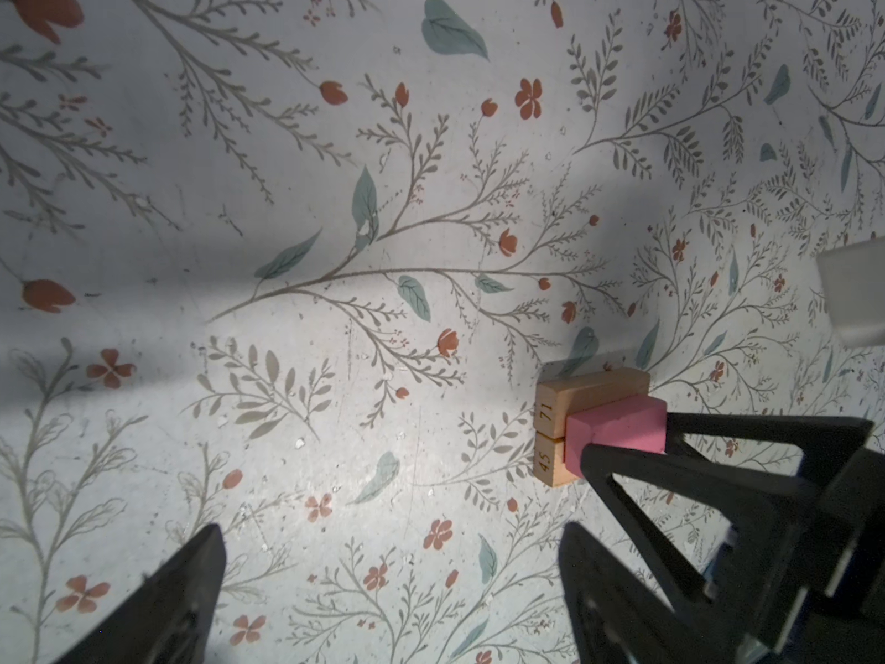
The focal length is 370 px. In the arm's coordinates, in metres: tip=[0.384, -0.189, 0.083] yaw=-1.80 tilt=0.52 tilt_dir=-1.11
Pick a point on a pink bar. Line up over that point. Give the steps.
Pink bar: pixel (628, 423)
Where the gripper would land: (321, 439)
Gap right in the picture ≈ 0.153 m
Gap up in the picture ≈ -0.008 m, after correcting for the viewing angle (in raw pixels, the point is above the landing spot)
Picture right, in the arm's axes = (cos(yaw), sin(yaw)) = (cos(-1.80), sin(-1.80)) = (-0.227, -0.974)
Picture up, in the arm's axes = (-sin(yaw), cos(yaw)) = (0.974, -0.227)
Move = gap right * picture right + gap up * picture up = 0.153 * (-0.227, -0.974) + (-0.008) * (0.974, -0.227) = (-0.043, -0.147) m
Target = tip + move = (0.384, -0.189) + (-0.043, -0.147) = (0.341, -0.336) m
Distance to move = sqrt((-0.043)^2 + (-0.147)^2) = 0.153 m
Lined up before moving (within 0.02 m)? 0.153 >= 0.02, so no
